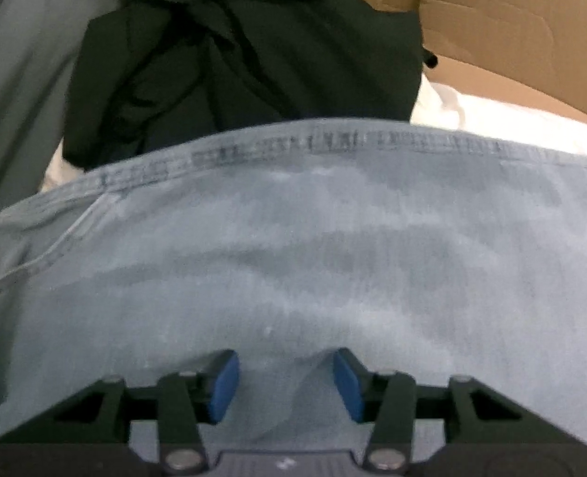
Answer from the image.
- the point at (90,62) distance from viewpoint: 7 inches
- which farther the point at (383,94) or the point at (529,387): The point at (383,94)
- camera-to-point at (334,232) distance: 7 inches
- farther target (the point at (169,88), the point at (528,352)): The point at (169,88)
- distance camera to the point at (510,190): 8 inches
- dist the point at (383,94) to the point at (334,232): 4 inches
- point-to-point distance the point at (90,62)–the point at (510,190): 12 inches
